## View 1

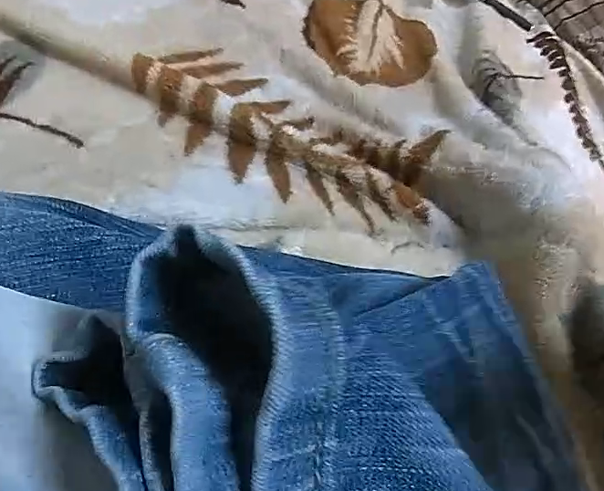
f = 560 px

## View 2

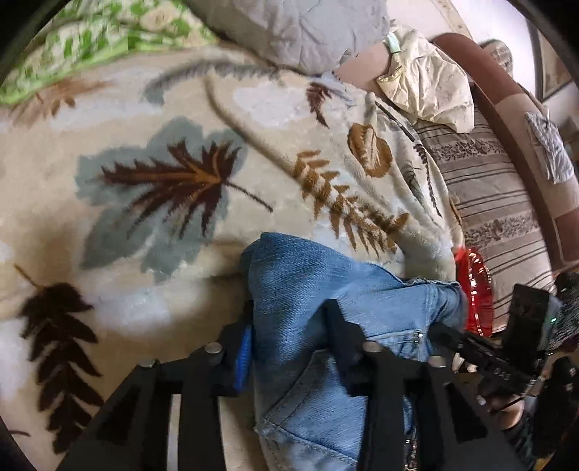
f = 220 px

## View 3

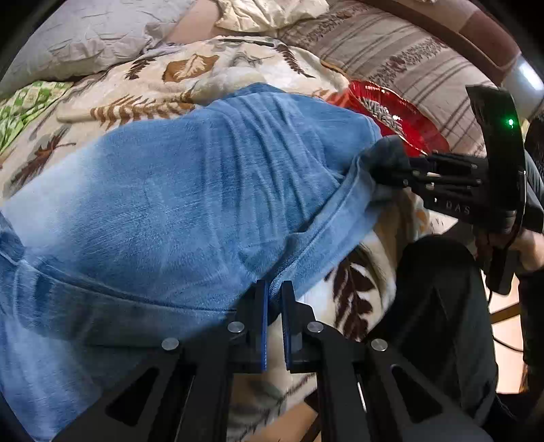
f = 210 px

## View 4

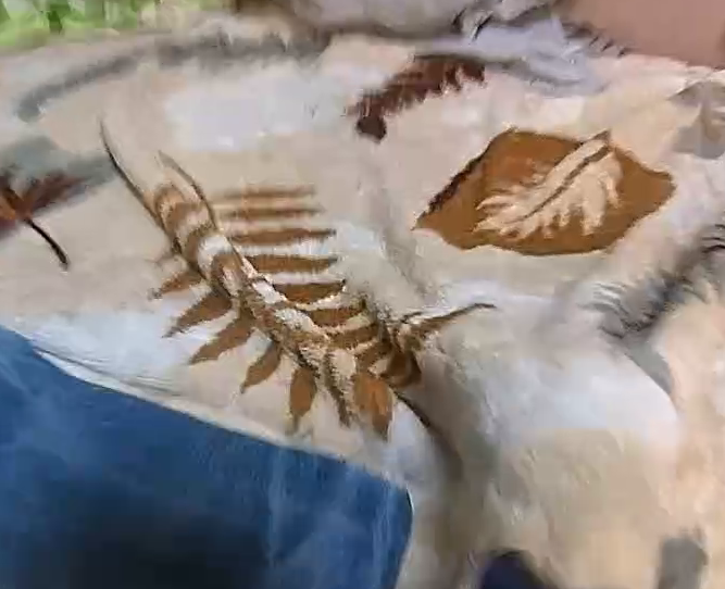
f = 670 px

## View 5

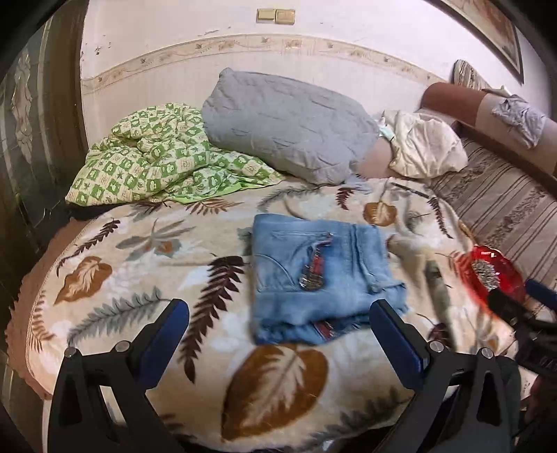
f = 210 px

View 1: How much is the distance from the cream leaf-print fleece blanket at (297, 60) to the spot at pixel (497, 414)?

Approximately 22.5 centimeters.

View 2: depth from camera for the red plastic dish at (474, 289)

Approximately 37.6 centimeters.

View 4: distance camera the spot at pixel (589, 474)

Approximately 14.6 centimeters.

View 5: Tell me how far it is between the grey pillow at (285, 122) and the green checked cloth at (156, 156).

Approximately 39.5 centimeters.

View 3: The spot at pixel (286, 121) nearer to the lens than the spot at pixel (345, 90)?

Yep.

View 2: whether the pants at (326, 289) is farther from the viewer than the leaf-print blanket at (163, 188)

Nope.

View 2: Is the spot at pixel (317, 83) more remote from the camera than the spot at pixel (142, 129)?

Yep.

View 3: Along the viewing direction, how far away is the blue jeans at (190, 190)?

Approximately 11.0 centimeters.

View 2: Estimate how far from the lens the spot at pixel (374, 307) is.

Approximately 11.8 centimeters.

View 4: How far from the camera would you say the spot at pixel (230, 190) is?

Approximately 31.0 centimeters.

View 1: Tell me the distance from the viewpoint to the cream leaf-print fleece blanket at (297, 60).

Approximately 31.5 centimeters.

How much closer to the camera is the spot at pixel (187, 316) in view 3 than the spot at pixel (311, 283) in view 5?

15.4 centimeters.

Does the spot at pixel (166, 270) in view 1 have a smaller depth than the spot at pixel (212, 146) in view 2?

Yep.

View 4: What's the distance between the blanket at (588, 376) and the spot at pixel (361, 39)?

Approximately 32.5 centimeters.

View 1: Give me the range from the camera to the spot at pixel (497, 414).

Approximately 16.8 centimeters.

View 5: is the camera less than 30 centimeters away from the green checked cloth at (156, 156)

Nope.

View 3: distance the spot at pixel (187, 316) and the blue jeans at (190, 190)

Approximately 7.0 centimeters.

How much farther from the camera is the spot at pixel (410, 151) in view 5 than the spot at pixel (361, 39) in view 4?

25.3 centimeters.

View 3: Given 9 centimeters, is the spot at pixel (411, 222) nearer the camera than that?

Nope.

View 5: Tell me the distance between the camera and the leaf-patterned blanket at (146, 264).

Approximately 34.0 centimeters.

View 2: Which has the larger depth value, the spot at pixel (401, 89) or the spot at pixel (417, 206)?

The spot at pixel (401, 89).

